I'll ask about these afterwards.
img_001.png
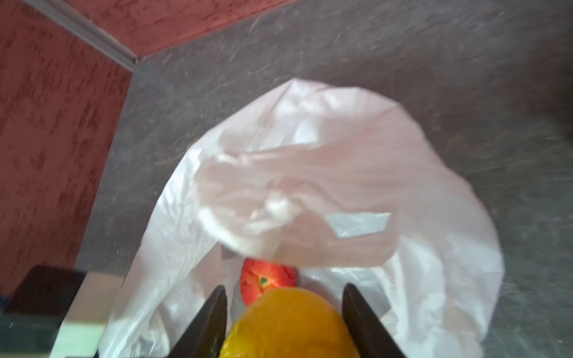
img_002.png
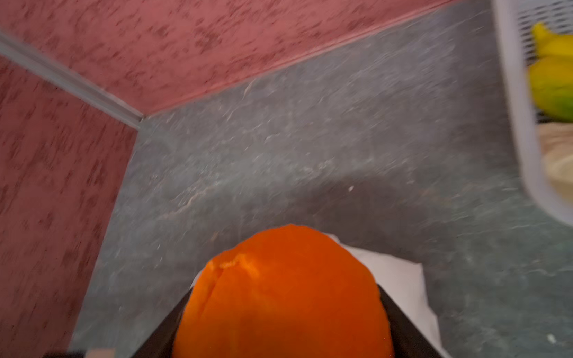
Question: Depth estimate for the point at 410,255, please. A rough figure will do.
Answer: The point at 410,255 sits about 30 cm away.

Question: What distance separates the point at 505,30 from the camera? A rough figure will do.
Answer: It's about 23 cm away.

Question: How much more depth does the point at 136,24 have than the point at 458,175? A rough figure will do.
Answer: Something like 17 cm.

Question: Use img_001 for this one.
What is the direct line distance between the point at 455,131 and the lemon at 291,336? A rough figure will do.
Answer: Roughly 31 cm.

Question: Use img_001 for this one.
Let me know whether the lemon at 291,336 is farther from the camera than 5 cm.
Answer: Yes.

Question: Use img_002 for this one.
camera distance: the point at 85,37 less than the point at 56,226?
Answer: Yes.

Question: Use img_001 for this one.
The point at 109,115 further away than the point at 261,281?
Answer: Yes.

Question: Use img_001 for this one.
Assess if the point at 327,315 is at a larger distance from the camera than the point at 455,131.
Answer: No.

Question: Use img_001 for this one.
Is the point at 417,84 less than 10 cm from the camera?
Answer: No.

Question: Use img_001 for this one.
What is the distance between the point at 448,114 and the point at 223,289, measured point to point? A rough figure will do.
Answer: Best guess: 32 cm.

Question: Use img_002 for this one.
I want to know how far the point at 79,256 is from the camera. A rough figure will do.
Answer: It's about 62 cm away.

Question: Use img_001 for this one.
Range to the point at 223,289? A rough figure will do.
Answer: Its depth is about 9 cm.

